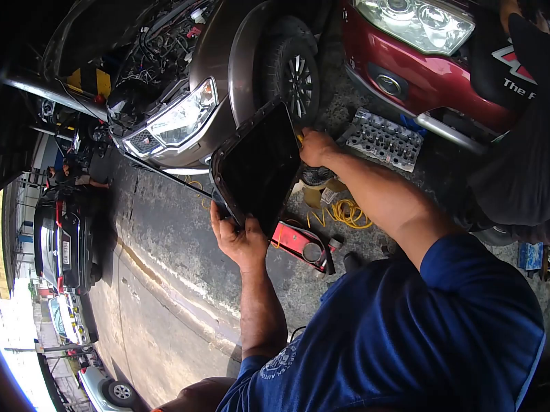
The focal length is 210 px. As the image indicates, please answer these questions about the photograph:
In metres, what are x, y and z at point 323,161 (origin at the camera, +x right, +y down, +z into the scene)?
(0.101, -0.095, 0.430)

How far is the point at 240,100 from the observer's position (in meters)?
0.878

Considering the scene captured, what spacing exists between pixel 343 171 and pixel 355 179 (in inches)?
1.39

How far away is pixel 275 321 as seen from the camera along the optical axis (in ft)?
1.266

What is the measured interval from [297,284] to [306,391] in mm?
1383

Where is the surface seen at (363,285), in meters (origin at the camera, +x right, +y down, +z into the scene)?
(0.161, 0.147, 0.346)

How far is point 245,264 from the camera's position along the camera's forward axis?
37.5 cm

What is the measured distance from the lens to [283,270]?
1519 millimetres

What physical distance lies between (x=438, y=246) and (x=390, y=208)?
0.110 metres

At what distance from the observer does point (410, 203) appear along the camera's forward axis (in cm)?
26.4

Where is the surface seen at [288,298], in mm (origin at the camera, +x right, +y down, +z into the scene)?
(95, 693, 1480)

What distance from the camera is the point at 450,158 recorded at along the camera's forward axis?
1.075 m

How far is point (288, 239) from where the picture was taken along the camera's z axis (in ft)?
4.548

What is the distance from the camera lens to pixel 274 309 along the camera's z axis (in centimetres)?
39.3

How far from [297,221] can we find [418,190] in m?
1.217

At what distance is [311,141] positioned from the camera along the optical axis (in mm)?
447
